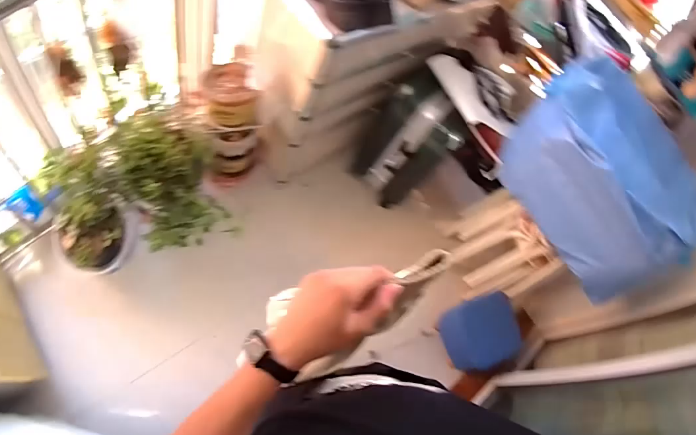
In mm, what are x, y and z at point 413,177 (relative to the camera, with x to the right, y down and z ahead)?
(264, -159, 1620)

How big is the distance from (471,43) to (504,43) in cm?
14.9

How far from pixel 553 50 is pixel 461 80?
0.504 m

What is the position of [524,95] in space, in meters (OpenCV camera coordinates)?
(0.766, -0.519, 1.583)

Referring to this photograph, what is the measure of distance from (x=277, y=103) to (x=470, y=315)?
3.295 feet

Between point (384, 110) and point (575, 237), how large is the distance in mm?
827

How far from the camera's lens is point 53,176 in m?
1.058

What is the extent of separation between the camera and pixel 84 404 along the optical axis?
1125 millimetres

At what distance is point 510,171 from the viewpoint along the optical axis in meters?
1.284

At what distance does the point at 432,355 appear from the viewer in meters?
1.628

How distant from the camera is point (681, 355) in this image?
3.380 feet

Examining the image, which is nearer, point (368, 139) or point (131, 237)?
point (131, 237)

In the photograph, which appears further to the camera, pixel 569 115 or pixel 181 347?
pixel 181 347

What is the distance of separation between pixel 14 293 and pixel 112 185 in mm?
609

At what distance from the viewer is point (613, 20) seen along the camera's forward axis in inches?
54.63

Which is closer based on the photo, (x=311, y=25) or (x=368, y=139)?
(x=311, y=25)

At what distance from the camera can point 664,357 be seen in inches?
41.67

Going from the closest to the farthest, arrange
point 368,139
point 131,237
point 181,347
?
point 131,237, point 181,347, point 368,139

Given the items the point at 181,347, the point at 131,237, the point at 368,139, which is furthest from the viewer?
the point at 368,139

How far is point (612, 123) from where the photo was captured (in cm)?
97.9

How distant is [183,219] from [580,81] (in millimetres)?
1325

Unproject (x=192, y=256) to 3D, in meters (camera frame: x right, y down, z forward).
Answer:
(-0.602, 0.154, 1.493)

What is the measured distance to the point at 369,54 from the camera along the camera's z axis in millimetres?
1113
